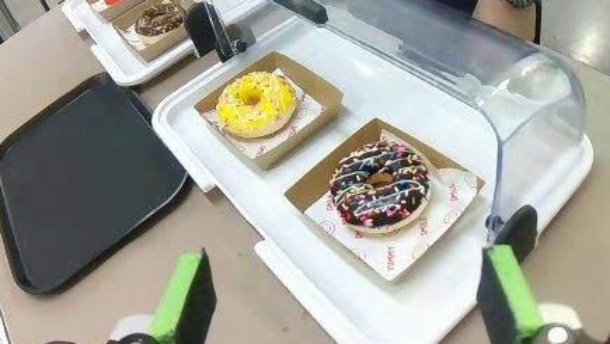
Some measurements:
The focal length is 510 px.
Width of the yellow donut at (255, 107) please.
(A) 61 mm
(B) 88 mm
(B)
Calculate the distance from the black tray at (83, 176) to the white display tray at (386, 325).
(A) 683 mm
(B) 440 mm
(B)
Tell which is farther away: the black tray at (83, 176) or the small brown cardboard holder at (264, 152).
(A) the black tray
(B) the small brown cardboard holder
(A)
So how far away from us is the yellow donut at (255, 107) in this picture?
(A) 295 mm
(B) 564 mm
(B)
